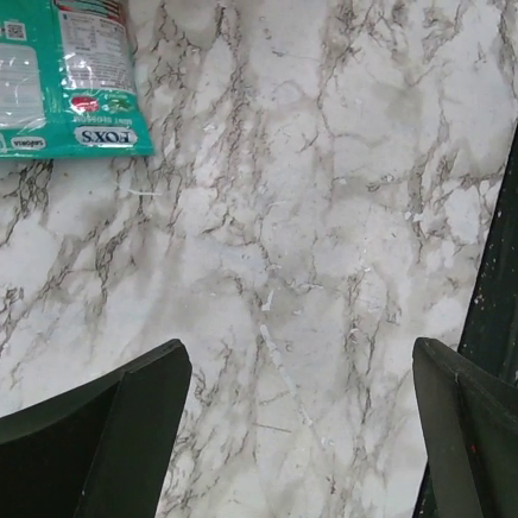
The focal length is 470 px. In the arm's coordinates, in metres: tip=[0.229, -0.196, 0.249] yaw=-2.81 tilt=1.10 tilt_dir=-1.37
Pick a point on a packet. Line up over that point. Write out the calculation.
Packet: at (45, 83)
Spot straight below the gripper: (243, 374)
Offset right in the picture ≈ -0.151 m
Offset up in the picture ≈ 0.206 m
Picture right, in the arm's axes = (cos(yaw), sin(yaw)) = (cos(-2.81), sin(-2.81)) = (-0.946, -0.326)
Picture up, in the arm's axes = (-sin(yaw), cos(yaw)) = (0.326, -0.946)
Move = offset right × picture right + offset up × picture up = -0.151 × (-0.946, -0.326) + 0.206 × (0.326, -0.946) = (0.210, -0.146) m
Target = tip + move = (0.229, -0.196) + (0.210, -0.146) = (0.439, -0.342) m
Distance to move = √(0.210² + (-0.146)²) = 0.256 m
Lined up before moving (within 0.02 m)? 0.256 ≥ 0.02, so no
